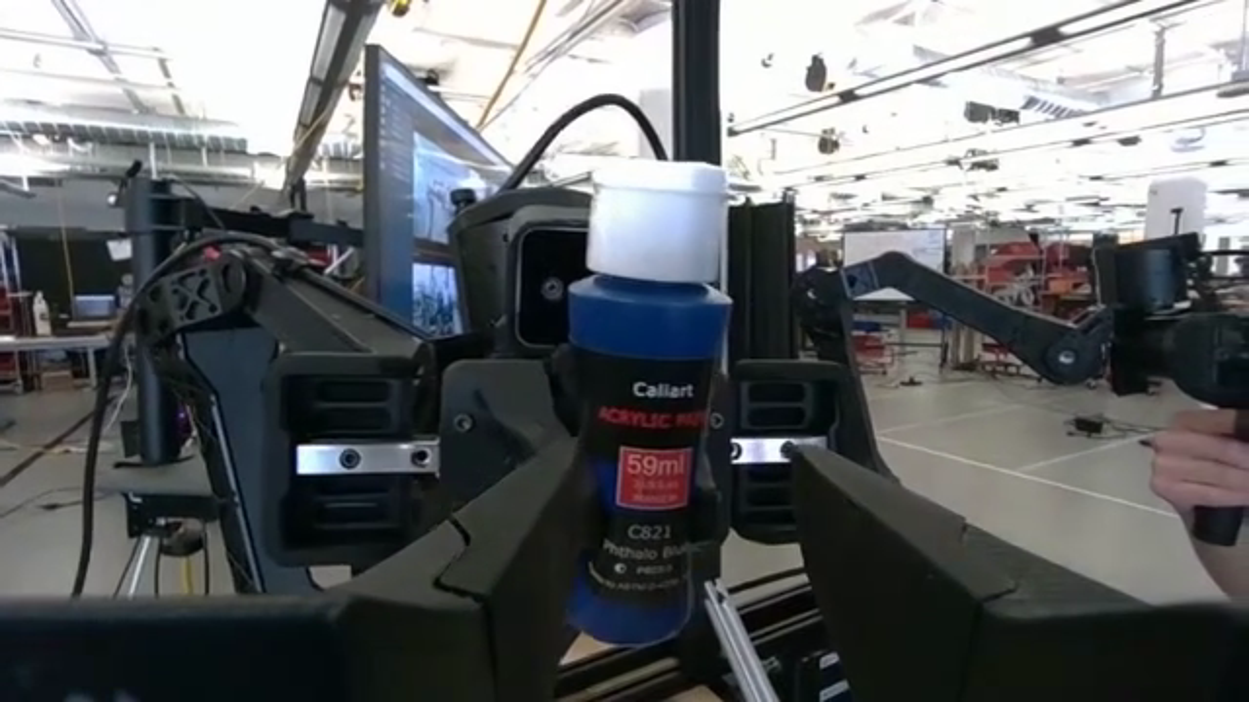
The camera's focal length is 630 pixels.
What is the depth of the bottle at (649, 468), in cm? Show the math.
Actual size ≈ 9.2 cm
Edge pixels: (649, 162), (649, 642)
Apparent size = 642 − 162 = 480 px
Depth = focal length × actual size ÷ apparent size = 630 × 9.2 ÷ 480 = 12.1 cm
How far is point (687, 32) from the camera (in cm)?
53.9
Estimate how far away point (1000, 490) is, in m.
3.276
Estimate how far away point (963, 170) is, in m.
5.238
